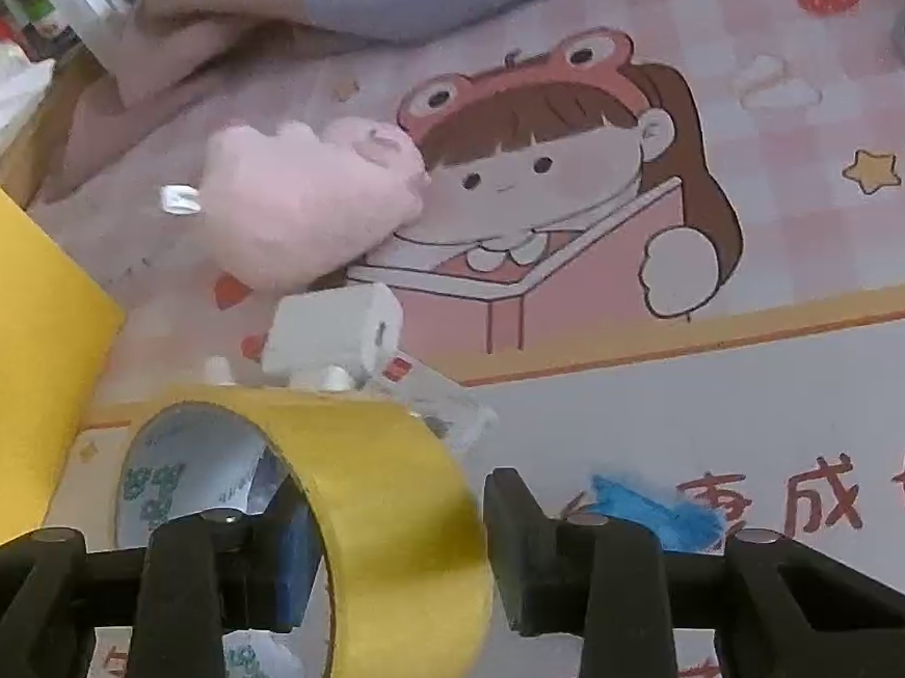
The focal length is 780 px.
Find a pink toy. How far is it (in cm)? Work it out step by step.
Pixel: (296, 202)
Edge pixels: (202, 213), (421, 196)
Size in pixels = sqrt((421 - 202)^2 + (213 - 196)^2) = 220 px
True size ≈ 10.4 cm
Distance from the camera = focal length * true size / size in pixels = 780 * 10.4 / 220 = 36.9 cm
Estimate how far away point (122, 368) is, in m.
0.42
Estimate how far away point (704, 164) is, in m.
0.32
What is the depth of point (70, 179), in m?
0.59
